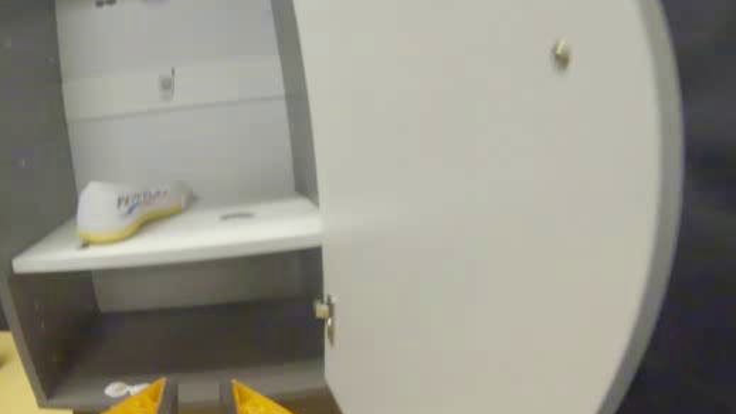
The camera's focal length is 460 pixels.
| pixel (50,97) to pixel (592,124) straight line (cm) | 65.6 |
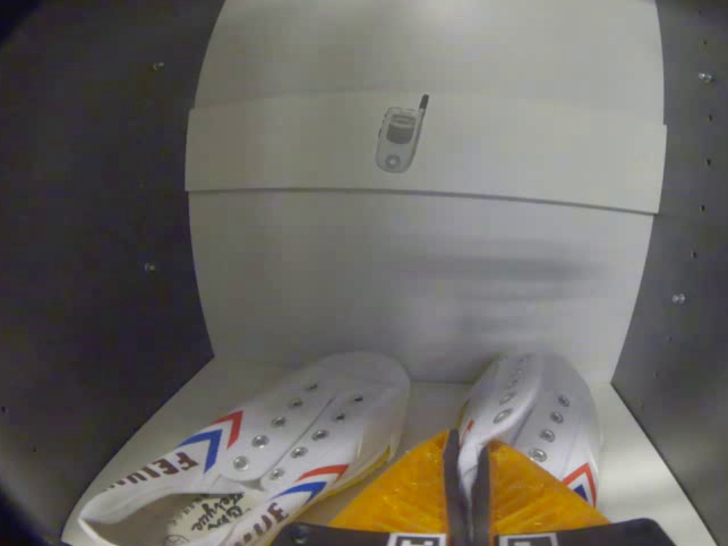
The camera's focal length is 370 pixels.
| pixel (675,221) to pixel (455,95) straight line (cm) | 16.6 |
